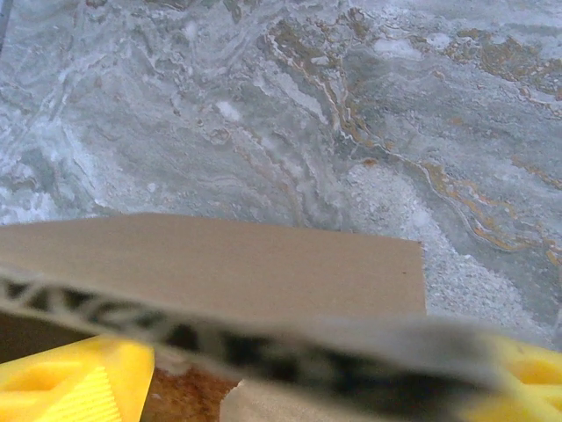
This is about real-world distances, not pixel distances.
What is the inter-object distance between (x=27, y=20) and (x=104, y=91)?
0.227m

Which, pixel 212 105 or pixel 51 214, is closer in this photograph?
pixel 212 105

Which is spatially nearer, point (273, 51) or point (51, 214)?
point (273, 51)

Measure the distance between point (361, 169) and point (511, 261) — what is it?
12.0 cm

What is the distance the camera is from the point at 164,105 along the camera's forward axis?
36.5cm

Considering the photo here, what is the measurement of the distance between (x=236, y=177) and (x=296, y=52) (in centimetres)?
12.5

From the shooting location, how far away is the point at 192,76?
0.354 metres

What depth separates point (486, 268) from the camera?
22.8cm

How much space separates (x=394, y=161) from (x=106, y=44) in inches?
14.90

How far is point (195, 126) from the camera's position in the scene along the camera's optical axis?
34.4 centimetres

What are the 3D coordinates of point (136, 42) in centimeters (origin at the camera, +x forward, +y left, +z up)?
(39.6, 17.0, 19.6)

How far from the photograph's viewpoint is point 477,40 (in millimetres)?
247

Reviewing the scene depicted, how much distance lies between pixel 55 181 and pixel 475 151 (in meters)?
0.458

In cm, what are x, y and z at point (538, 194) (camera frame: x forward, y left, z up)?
(22.1, -16.7, 1.1)

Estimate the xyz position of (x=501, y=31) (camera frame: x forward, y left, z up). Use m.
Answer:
(0.241, -0.156, 0.128)

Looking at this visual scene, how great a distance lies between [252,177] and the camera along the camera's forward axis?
1.018 ft

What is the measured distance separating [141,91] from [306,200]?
23.7 centimetres

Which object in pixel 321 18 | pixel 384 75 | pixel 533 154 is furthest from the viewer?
pixel 321 18

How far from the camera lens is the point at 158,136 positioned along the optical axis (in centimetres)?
36.3

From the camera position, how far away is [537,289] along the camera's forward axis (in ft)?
0.705

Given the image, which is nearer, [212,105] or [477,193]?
[477,193]

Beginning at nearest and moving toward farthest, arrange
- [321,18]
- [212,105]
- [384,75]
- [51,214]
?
[384,75] < [321,18] < [212,105] < [51,214]

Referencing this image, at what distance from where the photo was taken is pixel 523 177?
0.225 m
